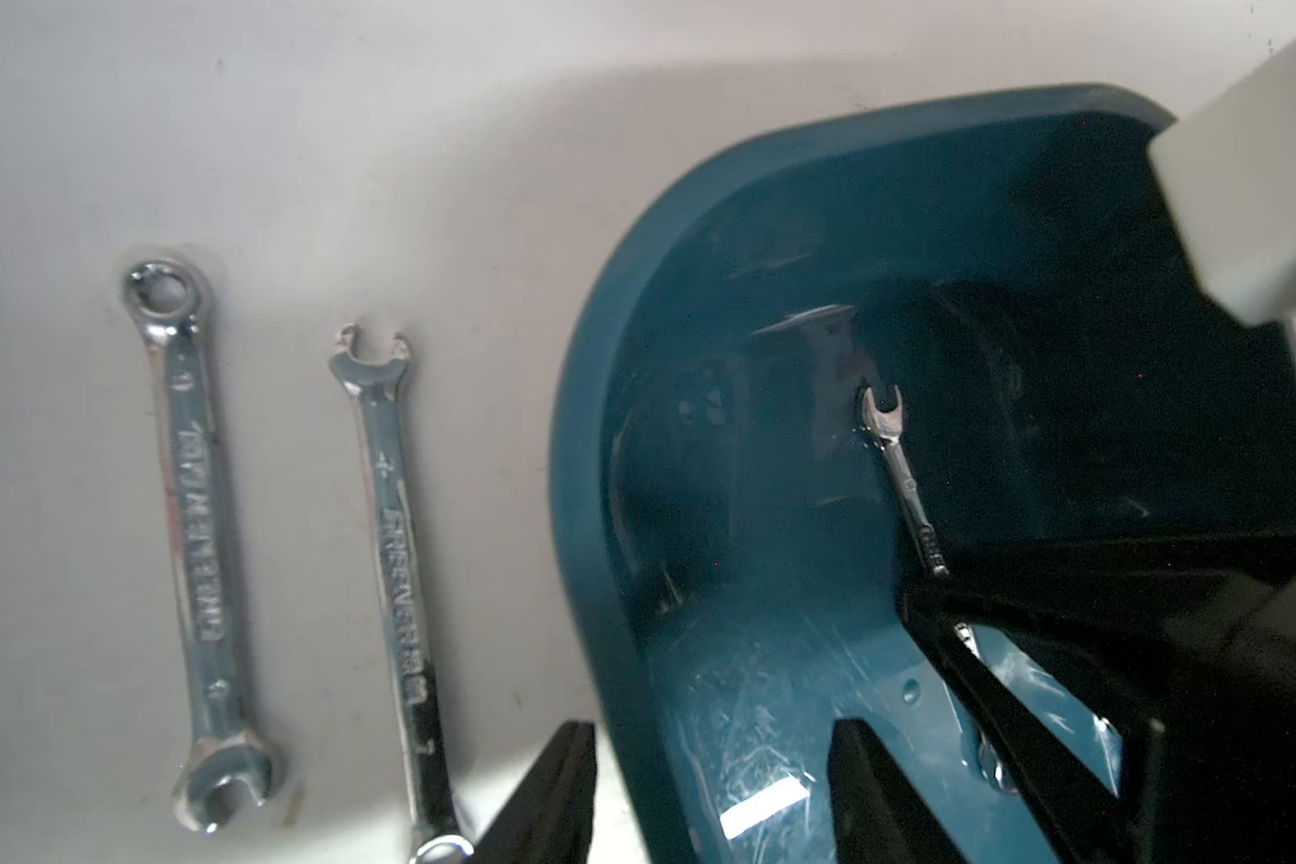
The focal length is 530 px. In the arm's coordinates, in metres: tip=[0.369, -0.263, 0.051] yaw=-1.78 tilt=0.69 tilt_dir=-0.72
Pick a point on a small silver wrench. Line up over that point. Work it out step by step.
Small silver wrench: at (885, 422)
Where the gripper would land: (666, 685)
Gap right in the picture ≈ 0.059 m
Gap up in the picture ≈ 0.061 m
Picture right, in the arm's axes = (cos(yaw), sin(yaw)) = (cos(-1.78), sin(-1.78)) = (-0.208, -0.978)
Picture up, in the arm's axes = (-sin(yaw), cos(yaw)) = (0.978, -0.208)
Move = gap right × picture right + gap up × picture up = 0.059 × (-0.208, -0.978) + 0.061 × (0.978, -0.208) = (0.047, -0.070) m
Goal = tip + move = (0.369, -0.263) + (0.047, -0.070) = (0.416, -0.333) m
Length of the move = √(0.047² + (-0.070)²) = 0.084 m
Lined up before the move (within 0.02 m)? 0.084 ≥ 0.02, so no
